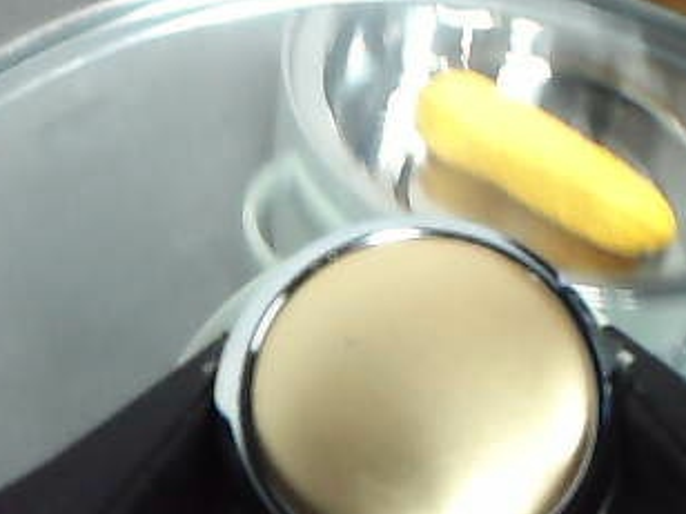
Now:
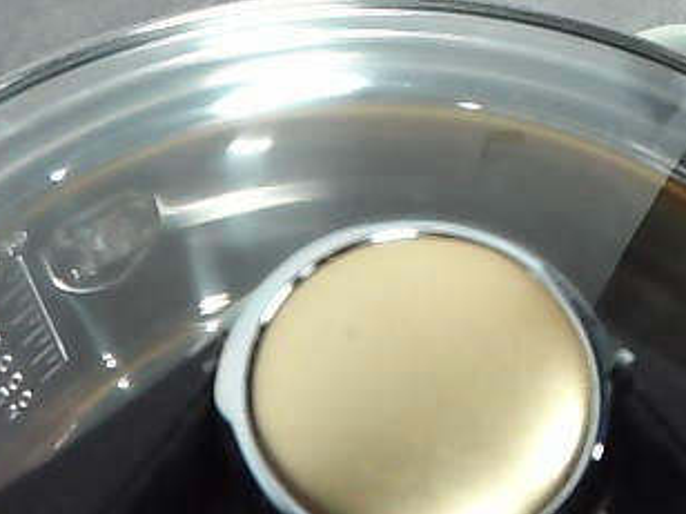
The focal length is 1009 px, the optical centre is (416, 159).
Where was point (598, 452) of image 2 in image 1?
moved
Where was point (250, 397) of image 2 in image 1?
moved
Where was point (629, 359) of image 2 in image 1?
on the gripper
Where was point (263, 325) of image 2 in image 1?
moved
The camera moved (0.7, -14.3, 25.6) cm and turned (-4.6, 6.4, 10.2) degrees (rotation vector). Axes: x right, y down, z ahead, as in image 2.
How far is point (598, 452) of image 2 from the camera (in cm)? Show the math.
Match in image 1: it moved, so can't triangulate
Estimated depth ≈ 11.3 cm
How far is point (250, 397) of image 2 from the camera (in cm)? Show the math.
Match in image 1: it moved, so can't triangulate
Estimated depth ≈ 11.6 cm
